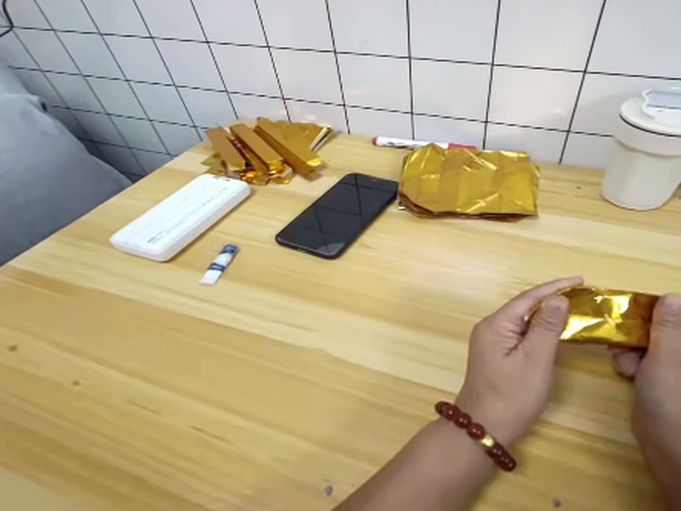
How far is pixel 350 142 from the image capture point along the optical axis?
653mm

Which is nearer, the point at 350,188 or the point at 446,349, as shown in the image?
the point at 446,349

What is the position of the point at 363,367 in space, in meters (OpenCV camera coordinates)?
(0.021, 0.112, 0.410)

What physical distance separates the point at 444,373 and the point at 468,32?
44.2cm

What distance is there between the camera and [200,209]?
539mm

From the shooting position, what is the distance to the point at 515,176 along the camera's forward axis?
1.765 ft

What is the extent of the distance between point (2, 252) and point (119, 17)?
17.78 inches

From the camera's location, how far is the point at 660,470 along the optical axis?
0.298m

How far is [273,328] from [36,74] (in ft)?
2.844

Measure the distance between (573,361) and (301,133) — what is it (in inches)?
20.38

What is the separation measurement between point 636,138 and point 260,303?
41.5cm

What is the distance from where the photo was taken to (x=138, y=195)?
2.028ft

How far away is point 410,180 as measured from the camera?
55.6cm

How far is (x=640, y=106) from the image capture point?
1.309ft

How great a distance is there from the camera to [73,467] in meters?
0.391

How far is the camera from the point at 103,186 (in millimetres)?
742

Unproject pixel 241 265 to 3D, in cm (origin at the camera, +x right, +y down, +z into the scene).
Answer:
(-9.6, 1.0, 50.9)

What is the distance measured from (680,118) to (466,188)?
229mm

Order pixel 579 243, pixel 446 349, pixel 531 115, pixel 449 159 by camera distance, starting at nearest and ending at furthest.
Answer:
pixel 446 349, pixel 579 243, pixel 531 115, pixel 449 159

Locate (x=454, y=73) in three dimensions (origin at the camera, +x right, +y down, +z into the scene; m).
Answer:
(0.136, -0.289, 0.530)

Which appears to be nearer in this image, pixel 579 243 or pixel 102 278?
pixel 579 243

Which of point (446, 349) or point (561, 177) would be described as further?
point (561, 177)

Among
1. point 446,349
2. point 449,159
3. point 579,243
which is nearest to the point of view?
point 446,349
